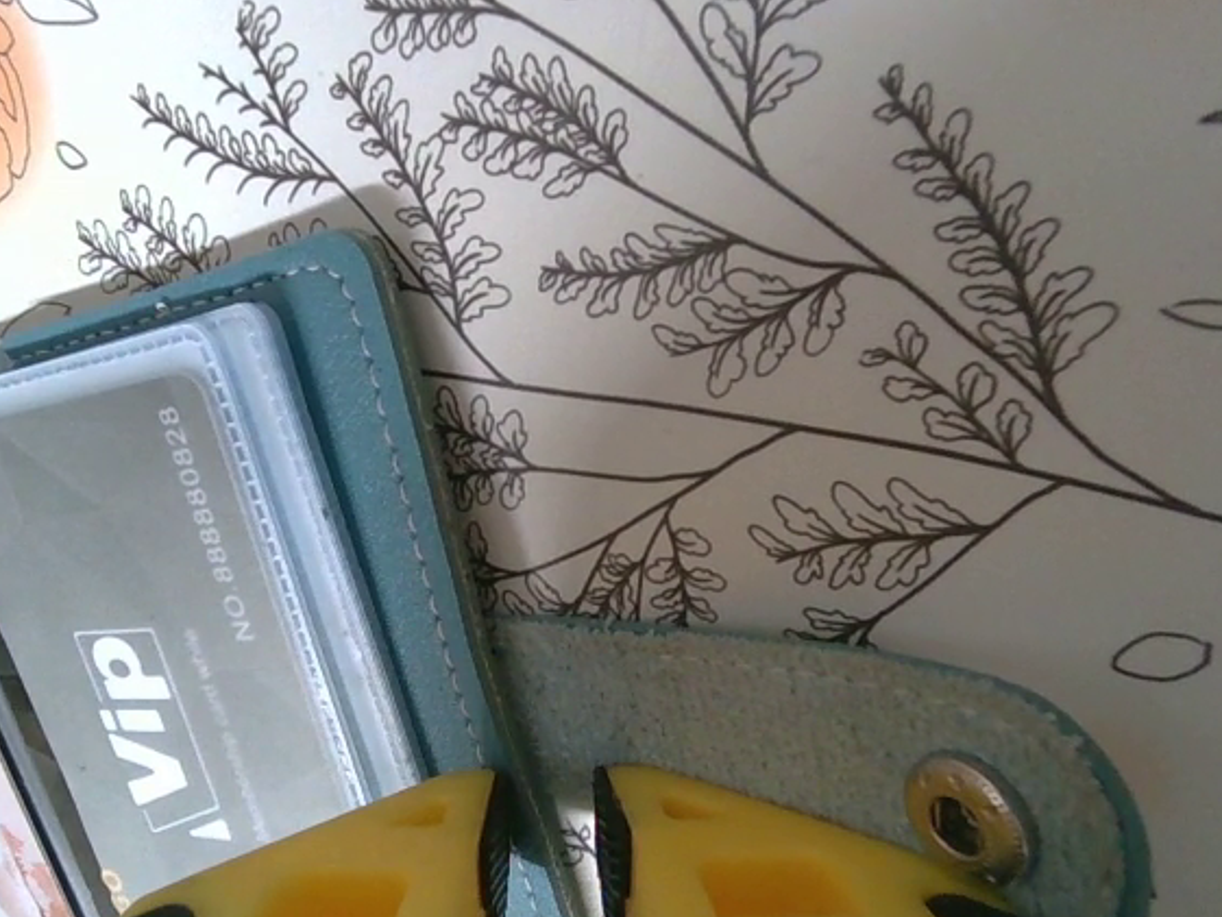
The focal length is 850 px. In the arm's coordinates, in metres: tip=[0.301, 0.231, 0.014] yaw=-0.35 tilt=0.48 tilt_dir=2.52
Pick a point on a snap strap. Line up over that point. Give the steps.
Snap strap: pixel (800, 724)
Where the gripper would land: (555, 807)
Error right in the image ≈ 0.024 m
Error up in the image ≈ 0.018 m
Image right, in the arm's axes = (cos(yaw), sin(yaw)) = (cos(-0.35), sin(-0.35)) = (0.939, -0.343)
Image up, in the arm's axes = (-sin(yaw), cos(yaw)) = (0.343, 0.939)
Move = error right × image right + error up × image up = 0.024 × (0.939, -0.343) + 0.018 × (0.343, 0.939) = (0.029, 0.009) m
Target = tip + move = (0.301, 0.231) + (0.029, 0.009) = (0.330, 0.240) m
Length of the move = √(0.029² + 0.009²) = 0.030 m
Lined up to begin with (within 0.02 m)? 0.030 ≥ 0.02, so no
